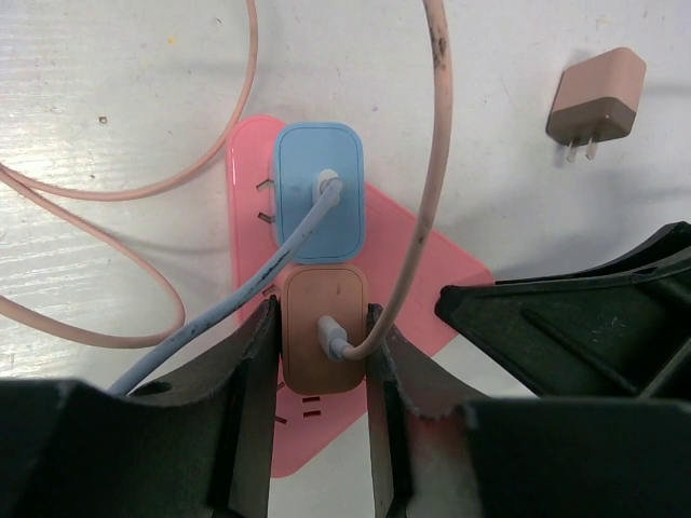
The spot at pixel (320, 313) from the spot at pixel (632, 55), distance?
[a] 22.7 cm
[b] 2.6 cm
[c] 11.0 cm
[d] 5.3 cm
[a]
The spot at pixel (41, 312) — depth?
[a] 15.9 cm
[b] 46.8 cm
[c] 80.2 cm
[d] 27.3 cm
[a]
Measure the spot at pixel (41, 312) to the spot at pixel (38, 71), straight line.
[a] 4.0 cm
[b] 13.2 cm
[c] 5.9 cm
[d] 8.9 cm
[d]
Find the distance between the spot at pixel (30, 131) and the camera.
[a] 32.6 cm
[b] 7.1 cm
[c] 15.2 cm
[c]
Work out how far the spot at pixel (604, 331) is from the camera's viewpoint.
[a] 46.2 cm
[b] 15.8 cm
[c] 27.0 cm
[b]
